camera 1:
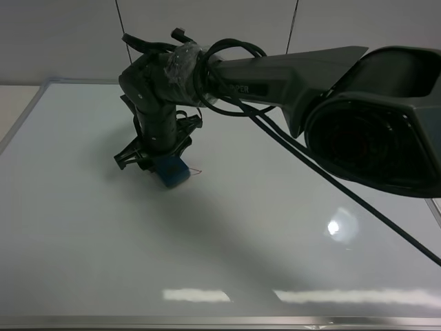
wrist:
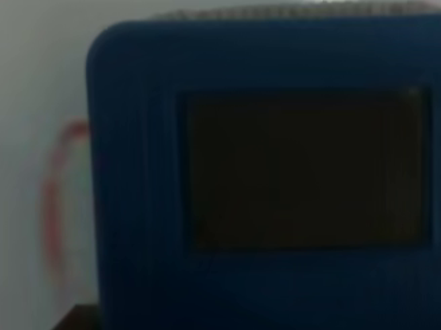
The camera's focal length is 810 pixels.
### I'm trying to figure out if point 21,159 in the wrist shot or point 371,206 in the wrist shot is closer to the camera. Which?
Point 371,206 in the wrist shot

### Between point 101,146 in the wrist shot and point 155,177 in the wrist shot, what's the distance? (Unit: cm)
0.7 cm

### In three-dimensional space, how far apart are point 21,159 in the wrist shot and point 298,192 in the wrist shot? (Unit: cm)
5.9 cm

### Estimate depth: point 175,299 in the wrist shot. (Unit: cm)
9.9 cm

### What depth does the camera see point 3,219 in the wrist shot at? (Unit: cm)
13.8 cm

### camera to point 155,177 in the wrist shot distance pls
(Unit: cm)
9.7 cm

